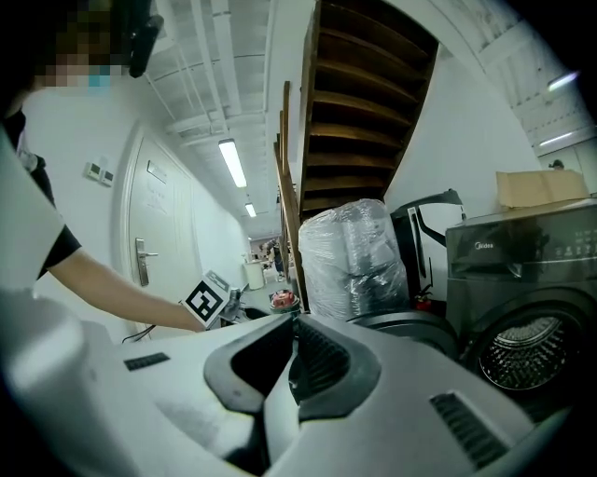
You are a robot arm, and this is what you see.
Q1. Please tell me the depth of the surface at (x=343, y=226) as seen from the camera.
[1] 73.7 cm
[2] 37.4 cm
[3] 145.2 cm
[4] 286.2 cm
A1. 1

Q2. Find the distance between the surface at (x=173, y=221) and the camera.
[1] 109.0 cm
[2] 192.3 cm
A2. 1

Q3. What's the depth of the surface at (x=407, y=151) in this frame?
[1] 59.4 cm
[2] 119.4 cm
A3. 2

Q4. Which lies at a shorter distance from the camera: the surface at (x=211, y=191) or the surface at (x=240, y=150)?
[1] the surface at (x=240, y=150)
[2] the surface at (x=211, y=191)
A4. 1

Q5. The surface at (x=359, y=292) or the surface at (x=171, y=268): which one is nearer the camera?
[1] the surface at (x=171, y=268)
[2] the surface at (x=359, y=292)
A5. 2

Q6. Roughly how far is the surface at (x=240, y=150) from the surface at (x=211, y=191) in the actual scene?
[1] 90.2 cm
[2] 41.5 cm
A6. 1

